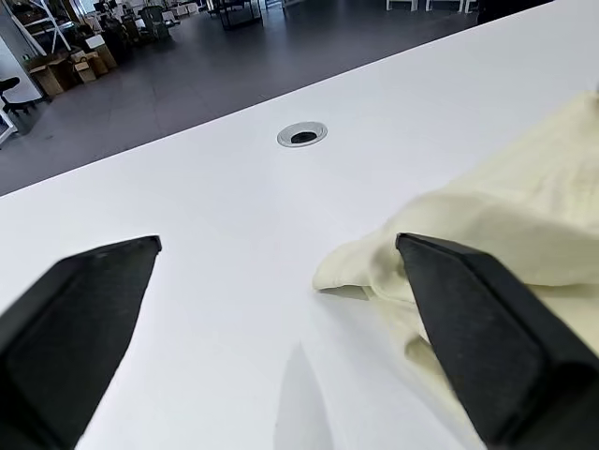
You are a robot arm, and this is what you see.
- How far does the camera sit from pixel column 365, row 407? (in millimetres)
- ~136 millimeters
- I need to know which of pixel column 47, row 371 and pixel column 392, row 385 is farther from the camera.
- pixel column 392, row 385
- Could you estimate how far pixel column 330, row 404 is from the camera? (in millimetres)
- ~140 millimeters
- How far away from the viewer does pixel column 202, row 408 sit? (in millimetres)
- ~151 millimeters
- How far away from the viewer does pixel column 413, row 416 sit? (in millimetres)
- ~129 millimeters
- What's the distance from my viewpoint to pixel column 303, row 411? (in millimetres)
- ~140 millimeters
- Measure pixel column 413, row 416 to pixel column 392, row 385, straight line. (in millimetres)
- ~15 millimeters
